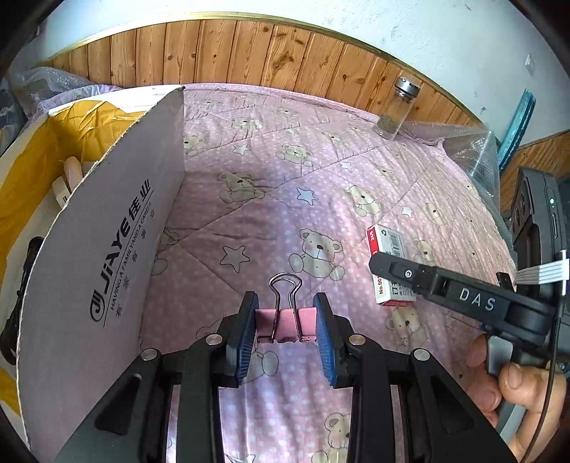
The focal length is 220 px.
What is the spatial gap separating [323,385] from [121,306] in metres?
0.16

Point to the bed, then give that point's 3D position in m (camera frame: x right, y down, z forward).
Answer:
[285,185], at (0.001, -0.073, 0.278)

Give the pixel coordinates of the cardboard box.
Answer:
(89,249)

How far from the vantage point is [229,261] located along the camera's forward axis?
0.653 ft

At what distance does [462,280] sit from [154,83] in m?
0.72

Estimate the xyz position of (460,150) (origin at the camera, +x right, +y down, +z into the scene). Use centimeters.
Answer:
(70.7, -36.7, 61.1)

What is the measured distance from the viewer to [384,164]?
1.297ft

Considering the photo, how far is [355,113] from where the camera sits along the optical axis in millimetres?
530

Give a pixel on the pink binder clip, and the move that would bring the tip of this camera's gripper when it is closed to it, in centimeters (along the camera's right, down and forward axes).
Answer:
(285, 322), offset (0.1, 0.9, -1.8)

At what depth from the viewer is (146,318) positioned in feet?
0.49

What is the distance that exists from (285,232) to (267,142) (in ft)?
0.61

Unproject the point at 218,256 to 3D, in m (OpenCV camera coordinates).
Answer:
(-0.063, 0.014, 0.200)

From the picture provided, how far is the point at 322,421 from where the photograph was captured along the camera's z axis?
13.1 cm

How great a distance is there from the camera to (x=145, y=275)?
0.15 metres

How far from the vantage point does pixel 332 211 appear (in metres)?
0.27

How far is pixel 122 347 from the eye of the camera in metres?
0.10

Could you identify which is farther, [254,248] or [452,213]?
[452,213]

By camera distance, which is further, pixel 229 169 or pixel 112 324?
pixel 229 169

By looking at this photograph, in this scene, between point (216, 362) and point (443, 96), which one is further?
point (443, 96)

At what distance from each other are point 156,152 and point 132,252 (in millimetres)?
76
